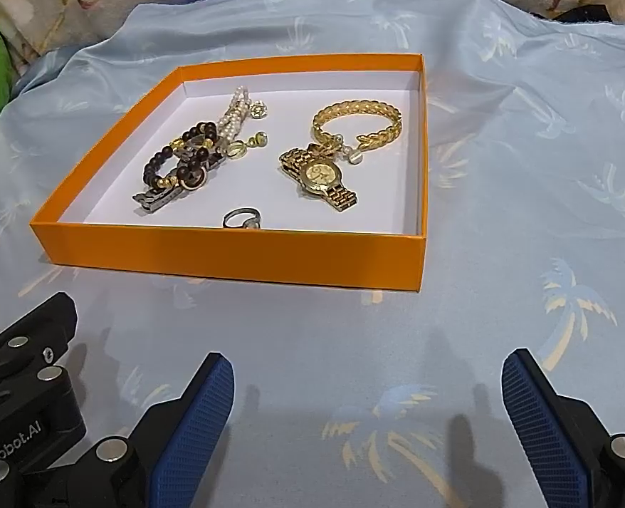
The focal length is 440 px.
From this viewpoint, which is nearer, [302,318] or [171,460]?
[171,460]

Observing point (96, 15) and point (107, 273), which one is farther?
point (96, 15)

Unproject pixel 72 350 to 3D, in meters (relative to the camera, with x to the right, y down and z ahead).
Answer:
(-0.112, 0.044, 0.180)

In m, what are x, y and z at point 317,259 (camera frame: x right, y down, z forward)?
(0.002, 0.002, 0.181)

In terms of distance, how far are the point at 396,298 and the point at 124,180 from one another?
20.3 cm

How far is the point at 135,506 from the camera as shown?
64mm

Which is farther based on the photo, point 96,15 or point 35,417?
point 96,15

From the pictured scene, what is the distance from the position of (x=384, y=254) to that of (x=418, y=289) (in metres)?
0.02

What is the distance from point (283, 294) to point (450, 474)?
0.10 metres

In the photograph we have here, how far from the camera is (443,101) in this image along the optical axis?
0.29 m

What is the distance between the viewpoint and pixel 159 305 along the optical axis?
195mm

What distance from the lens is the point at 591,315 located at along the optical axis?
0.16m

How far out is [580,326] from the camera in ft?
0.52

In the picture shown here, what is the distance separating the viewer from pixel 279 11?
1.229 feet

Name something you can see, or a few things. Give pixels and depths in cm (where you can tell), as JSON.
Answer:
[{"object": "ring", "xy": [240, 219]}, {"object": "orange tray", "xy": [235, 256], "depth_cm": 18.9}]

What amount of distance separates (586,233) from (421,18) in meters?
0.25

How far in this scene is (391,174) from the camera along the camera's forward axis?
247 mm

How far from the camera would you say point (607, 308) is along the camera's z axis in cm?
16.1
